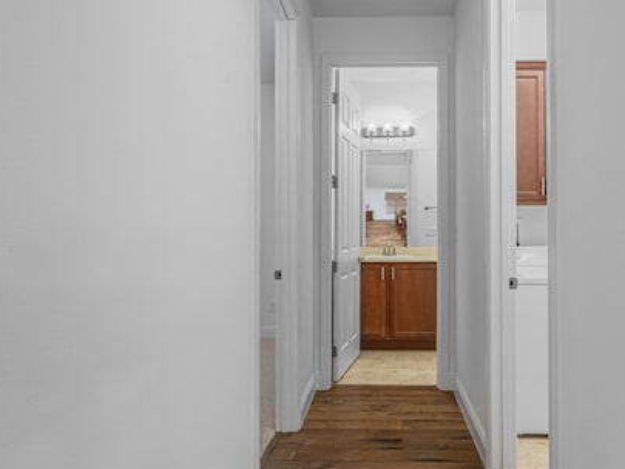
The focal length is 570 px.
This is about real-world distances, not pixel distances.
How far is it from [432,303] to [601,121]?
4.07 meters

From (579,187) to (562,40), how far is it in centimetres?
43

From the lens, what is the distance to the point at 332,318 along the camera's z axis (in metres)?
4.17

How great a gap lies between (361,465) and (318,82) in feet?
8.26

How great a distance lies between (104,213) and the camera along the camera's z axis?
108 cm

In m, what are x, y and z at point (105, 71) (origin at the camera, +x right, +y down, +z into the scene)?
(-0.37, -0.30, 1.08)

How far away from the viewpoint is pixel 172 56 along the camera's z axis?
55.3 inches

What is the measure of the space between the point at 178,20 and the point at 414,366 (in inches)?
151

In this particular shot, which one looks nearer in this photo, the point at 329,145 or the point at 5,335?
the point at 5,335

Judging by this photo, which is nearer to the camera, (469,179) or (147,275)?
(147,275)

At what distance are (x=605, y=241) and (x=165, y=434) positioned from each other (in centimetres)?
111

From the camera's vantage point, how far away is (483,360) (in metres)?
2.82

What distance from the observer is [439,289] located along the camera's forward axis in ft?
13.1

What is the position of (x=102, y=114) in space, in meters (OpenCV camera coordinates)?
(-0.37, -0.22, 1.08)

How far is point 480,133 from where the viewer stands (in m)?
2.85

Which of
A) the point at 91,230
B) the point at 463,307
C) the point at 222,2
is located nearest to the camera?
the point at 91,230

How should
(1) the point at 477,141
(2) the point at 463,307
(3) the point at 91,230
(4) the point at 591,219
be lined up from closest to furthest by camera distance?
(3) the point at 91,230 < (4) the point at 591,219 < (1) the point at 477,141 < (2) the point at 463,307

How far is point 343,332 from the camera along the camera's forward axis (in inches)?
173

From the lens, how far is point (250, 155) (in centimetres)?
218

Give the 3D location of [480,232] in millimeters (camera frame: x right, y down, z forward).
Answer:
(875, -12, 2888)

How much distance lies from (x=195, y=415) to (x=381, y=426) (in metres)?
1.96

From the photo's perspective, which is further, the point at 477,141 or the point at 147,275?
the point at 477,141

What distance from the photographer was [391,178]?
5589 millimetres
